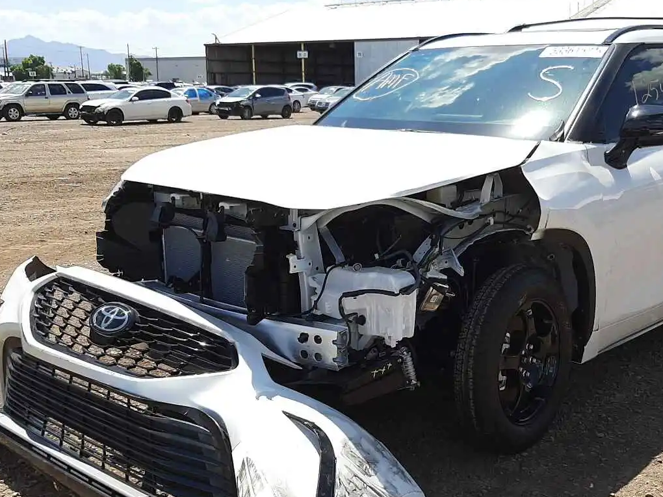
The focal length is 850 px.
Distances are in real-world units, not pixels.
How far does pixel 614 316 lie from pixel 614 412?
1.86 ft

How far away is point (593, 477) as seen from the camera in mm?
3753

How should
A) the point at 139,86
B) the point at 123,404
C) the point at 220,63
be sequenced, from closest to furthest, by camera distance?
the point at 123,404, the point at 139,86, the point at 220,63

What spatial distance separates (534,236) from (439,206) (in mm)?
586

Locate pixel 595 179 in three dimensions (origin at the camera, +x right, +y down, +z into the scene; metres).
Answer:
(1.28, -0.34, 4.04)

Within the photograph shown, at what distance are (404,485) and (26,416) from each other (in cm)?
165

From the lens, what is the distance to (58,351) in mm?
3536

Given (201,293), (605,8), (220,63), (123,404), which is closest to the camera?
(123,404)

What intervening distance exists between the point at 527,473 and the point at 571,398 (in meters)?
0.97

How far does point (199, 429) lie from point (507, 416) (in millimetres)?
1486

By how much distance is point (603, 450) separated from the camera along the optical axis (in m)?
4.01

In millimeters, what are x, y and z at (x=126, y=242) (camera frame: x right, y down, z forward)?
(-1031, -27, 4408)

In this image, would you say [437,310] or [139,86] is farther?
[139,86]

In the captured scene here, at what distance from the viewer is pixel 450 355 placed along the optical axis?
12.7ft

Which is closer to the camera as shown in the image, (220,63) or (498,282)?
(498,282)

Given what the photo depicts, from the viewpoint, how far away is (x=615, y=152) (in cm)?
414

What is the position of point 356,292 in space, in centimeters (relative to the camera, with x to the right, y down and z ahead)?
(10, 17, 334)

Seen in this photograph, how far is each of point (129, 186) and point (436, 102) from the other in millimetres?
1711

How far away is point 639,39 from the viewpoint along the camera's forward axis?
4.61 m

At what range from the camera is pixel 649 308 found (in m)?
4.50

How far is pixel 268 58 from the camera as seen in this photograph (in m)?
69.9

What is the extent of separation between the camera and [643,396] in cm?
467

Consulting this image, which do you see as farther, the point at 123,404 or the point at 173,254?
the point at 173,254
